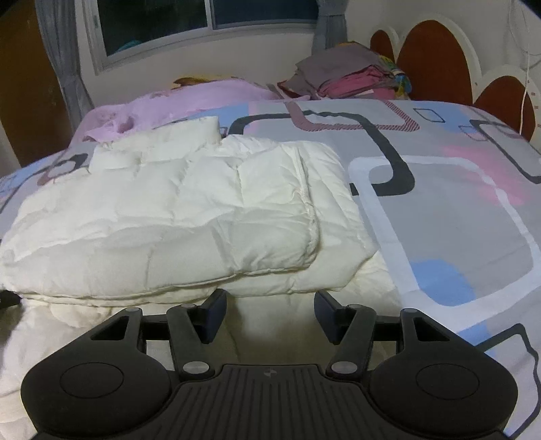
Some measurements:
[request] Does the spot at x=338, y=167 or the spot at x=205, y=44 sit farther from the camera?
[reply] the spot at x=205, y=44
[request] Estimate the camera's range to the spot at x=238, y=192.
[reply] about 8.3 inches
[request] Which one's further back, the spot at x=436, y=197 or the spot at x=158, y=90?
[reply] the spot at x=158, y=90
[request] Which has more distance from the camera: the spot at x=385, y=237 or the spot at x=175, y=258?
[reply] the spot at x=385, y=237
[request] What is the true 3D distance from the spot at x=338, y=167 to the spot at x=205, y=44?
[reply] about 68.0 inches
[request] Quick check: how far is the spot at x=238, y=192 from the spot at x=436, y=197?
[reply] about 9.4 inches
